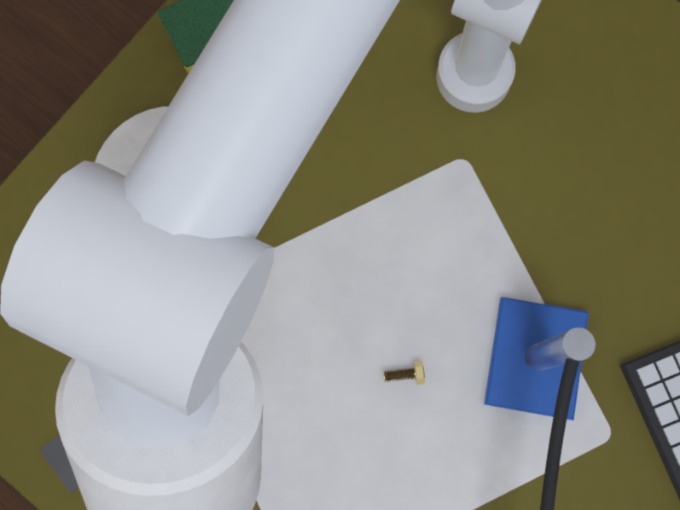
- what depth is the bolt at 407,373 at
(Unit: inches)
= 35.6
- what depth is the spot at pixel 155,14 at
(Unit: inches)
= 38.7
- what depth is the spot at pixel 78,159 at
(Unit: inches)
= 37.8
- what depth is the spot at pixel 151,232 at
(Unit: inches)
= 10.7
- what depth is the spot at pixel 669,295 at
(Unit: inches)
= 36.5
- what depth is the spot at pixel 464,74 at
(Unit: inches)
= 35.9
